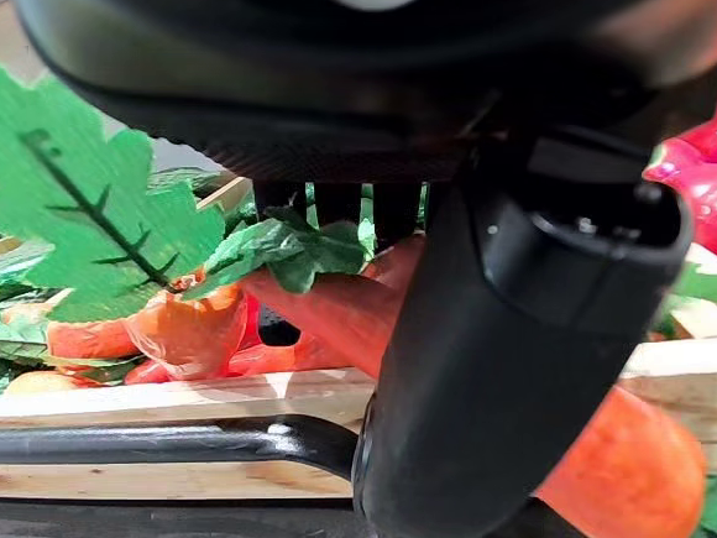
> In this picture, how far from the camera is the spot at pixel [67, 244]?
11 cm
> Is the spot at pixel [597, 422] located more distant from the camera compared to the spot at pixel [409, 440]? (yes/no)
Yes
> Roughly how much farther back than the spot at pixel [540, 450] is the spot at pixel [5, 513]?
16 cm
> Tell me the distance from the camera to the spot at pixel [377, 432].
8 cm
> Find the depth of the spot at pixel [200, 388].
16 cm
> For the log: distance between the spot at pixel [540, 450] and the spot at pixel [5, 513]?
32 cm
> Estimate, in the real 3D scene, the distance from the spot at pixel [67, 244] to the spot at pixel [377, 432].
10 cm
